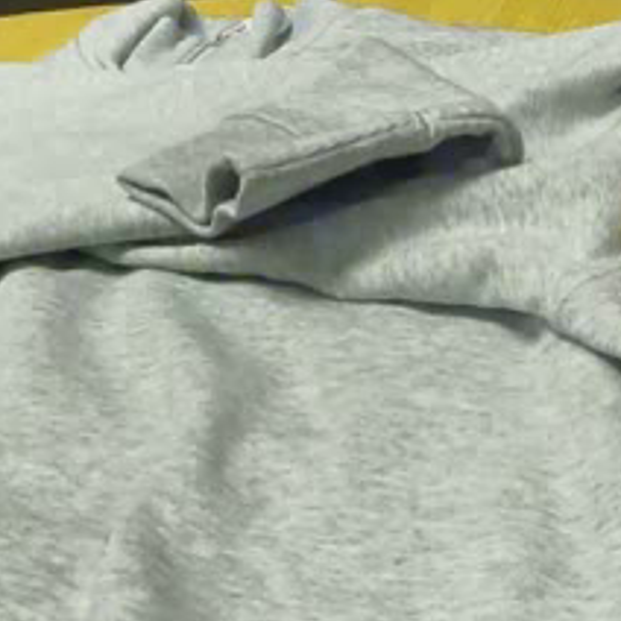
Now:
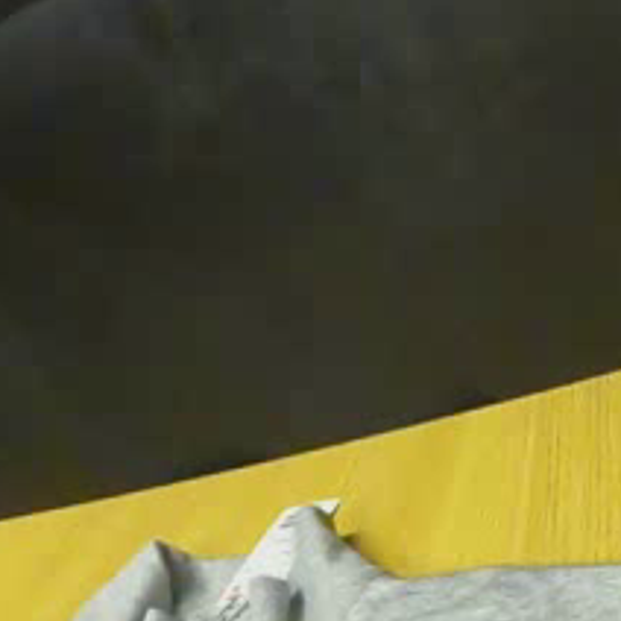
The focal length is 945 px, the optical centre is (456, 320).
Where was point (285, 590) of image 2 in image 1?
[283, 21]
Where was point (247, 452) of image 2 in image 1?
out of view
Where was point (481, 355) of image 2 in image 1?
out of view
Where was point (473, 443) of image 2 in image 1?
[443, 7]
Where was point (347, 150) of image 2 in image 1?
out of view
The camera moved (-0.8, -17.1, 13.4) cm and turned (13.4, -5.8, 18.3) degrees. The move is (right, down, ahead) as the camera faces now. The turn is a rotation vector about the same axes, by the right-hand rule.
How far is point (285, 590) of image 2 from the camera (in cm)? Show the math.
Same point in image 1: (283, 21)
Lens distortion: too large to triangulate
Estimated depth ≈ 42.1 cm
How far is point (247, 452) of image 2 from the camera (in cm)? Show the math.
Same point in image 1: out of view, so can't triangulate
Estimated depth ≈ 60.9 cm
